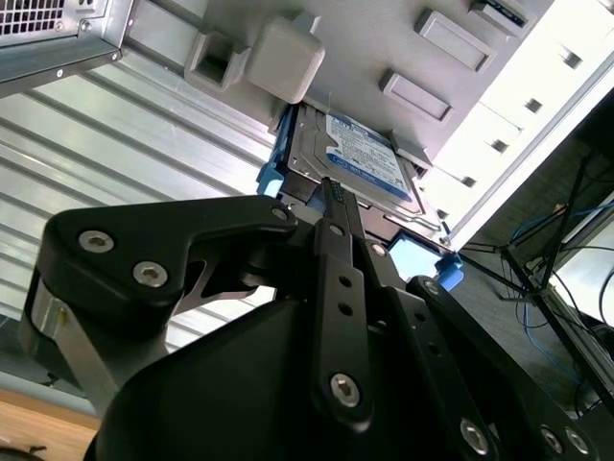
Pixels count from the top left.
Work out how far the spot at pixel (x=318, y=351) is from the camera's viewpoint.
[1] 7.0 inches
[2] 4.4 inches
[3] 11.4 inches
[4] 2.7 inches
[4]
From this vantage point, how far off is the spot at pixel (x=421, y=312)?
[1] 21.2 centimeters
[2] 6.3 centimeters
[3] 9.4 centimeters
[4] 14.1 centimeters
[3]
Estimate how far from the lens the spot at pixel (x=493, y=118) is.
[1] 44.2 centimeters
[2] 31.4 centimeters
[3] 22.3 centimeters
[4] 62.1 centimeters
[2]
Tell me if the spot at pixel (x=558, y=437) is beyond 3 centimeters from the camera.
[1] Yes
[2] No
[1]
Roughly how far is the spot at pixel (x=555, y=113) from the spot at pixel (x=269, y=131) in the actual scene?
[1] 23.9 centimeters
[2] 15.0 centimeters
[1]
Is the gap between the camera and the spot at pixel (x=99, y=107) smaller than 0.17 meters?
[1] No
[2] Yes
[1]
